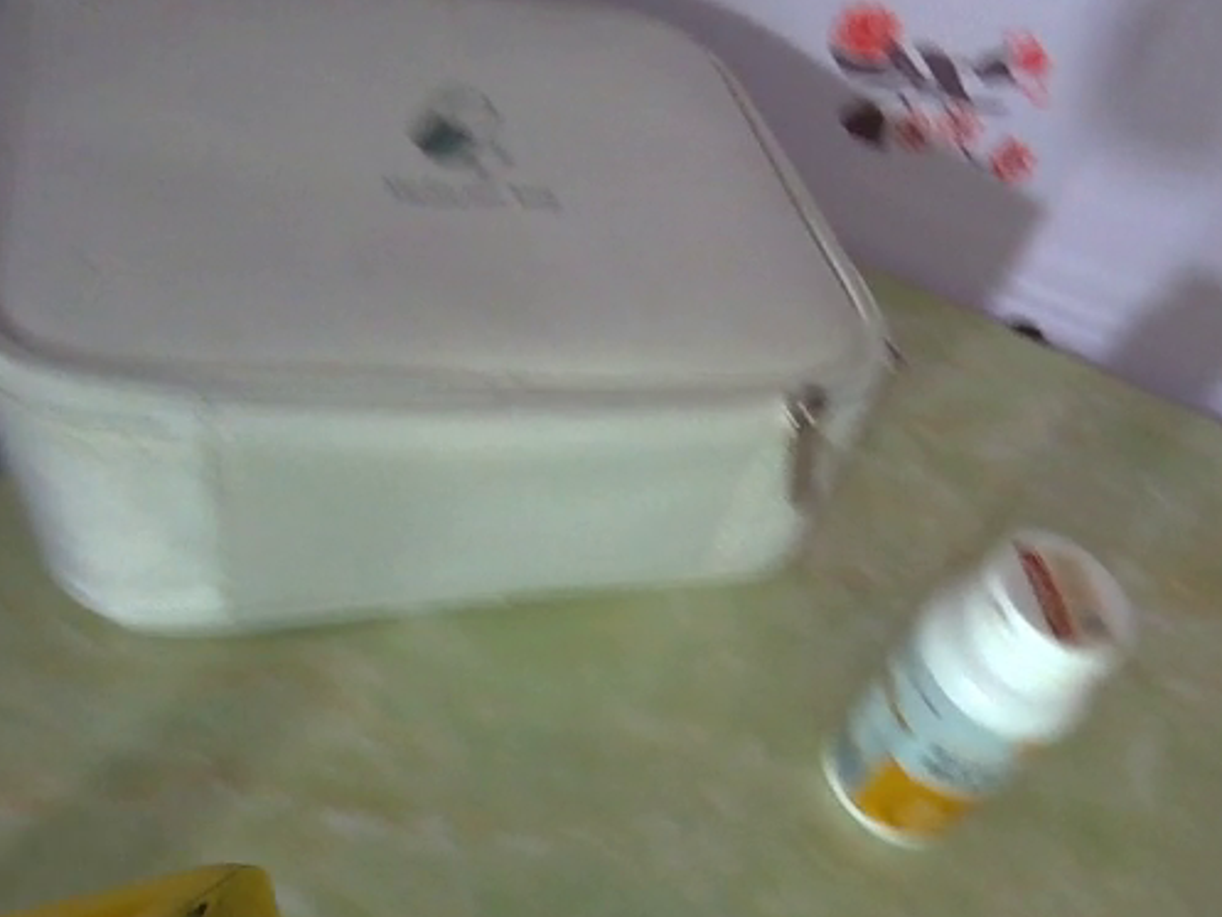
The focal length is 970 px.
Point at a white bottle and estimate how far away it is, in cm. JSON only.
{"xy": [974, 684], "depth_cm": 25.2}
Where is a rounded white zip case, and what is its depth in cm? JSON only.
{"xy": [404, 409], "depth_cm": 24.1}
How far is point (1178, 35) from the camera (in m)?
0.424
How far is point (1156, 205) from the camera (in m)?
0.478
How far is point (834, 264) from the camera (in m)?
0.337
